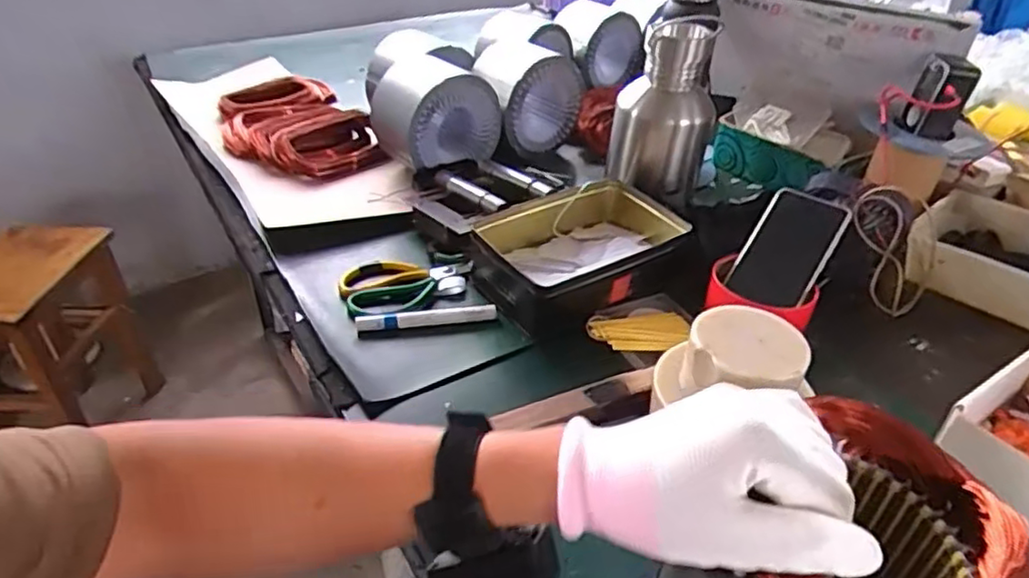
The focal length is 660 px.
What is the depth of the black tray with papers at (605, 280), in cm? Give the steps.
Endpoints: (479, 288), (692, 225)
Physical span ≈ 24.9 cm
Span in the image = √((692 - 479)² + (288 - 225)²) = 222 px
Distance from the camera = focal length · physical span / span in the image = 660 · 24.9 / 222 = 74.0 cm
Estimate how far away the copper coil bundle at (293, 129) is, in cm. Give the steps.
Endpoints: (219, 125), (371, 125)
Physical span ≈ 24.6 cm
Span in the image = 371 - 219 = 152 px
Distance from the camera = focal length · physical span / span in the image = 660 · 24.6 / 152 = 106.8 cm
